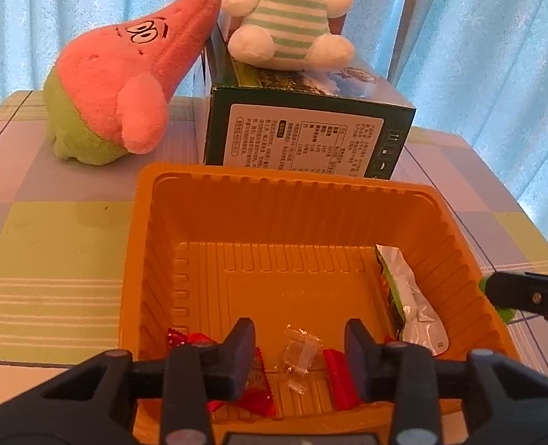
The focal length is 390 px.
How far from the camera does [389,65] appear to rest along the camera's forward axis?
591 millimetres

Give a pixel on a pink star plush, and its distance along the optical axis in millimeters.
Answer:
(128,78), 355 millimeters

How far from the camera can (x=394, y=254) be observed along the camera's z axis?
34.0 cm

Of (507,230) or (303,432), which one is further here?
(507,230)

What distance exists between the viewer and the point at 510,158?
2.364 feet

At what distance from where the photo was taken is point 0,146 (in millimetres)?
393

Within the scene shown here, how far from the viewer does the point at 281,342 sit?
288 millimetres

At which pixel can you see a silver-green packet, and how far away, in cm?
(410, 307), 30.4 cm

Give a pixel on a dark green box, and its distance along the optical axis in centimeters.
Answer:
(307, 136), 36.4 centimeters

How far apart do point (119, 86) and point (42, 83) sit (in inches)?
19.83

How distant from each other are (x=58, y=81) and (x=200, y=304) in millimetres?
275

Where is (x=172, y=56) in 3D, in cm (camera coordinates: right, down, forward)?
(-11.2, -17.8, 38.8)

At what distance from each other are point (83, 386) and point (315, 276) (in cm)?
27.6

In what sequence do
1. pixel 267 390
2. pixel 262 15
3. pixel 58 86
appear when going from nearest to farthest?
1. pixel 267 390
2. pixel 262 15
3. pixel 58 86

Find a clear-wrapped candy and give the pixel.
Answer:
(298, 356)

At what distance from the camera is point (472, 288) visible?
28.7 centimetres

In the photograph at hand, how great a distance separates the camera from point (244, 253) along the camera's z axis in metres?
0.342

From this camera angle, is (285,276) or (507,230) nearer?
(285,276)

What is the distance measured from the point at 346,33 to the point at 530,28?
0.356 meters

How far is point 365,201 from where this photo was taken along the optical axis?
1.136 feet

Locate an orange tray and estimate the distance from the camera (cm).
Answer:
(292, 202), 33.3 cm

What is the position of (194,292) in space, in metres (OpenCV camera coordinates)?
(-0.063, 0.055, 0.305)
